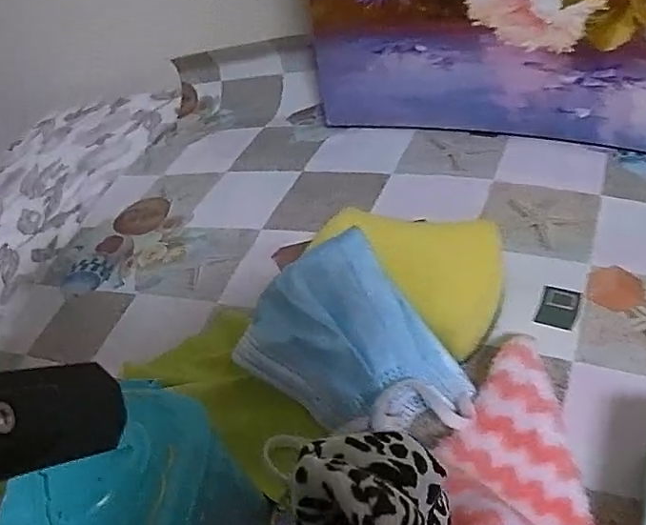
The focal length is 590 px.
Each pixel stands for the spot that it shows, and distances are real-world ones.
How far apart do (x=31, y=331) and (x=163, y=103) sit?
0.984ft

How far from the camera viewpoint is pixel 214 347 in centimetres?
30.7

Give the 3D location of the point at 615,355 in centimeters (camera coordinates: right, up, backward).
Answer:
(13.3, -3.7, -24.2)

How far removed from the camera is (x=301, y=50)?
0.473m

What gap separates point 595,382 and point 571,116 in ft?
0.645

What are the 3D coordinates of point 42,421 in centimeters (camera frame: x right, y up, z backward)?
(-5.0, -2.5, -9.2)

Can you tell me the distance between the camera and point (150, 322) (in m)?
0.345

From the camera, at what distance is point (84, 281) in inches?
15.80

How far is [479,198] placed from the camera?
34.2cm

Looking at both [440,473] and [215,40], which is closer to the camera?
[440,473]

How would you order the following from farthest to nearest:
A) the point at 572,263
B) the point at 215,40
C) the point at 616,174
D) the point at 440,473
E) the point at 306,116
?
the point at 215,40, the point at 306,116, the point at 616,174, the point at 572,263, the point at 440,473

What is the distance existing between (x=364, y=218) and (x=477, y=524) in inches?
6.88

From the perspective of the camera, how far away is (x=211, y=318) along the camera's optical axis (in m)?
0.330

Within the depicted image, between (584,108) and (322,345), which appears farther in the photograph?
(584,108)

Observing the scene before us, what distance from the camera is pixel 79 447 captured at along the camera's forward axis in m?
0.101

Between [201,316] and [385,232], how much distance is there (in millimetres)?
118

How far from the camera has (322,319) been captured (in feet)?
0.794

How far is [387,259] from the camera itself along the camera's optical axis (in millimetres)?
272

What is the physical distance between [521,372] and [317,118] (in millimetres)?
300

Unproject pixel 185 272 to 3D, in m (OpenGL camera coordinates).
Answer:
(-0.087, -0.004, -0.369)

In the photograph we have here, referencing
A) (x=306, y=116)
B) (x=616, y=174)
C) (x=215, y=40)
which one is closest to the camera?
(x=616, y=174)

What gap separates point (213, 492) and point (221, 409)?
0.087 meters
